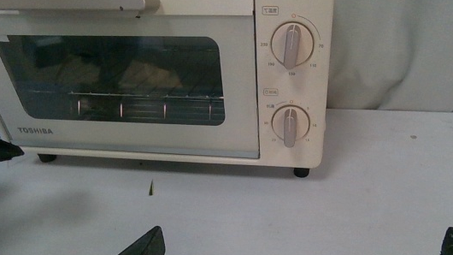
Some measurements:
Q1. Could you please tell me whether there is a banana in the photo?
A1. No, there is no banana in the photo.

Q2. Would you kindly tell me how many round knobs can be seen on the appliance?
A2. There are two round knobs on the appliance.

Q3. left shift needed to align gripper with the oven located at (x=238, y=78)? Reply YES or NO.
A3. YES

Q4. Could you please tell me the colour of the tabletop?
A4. White

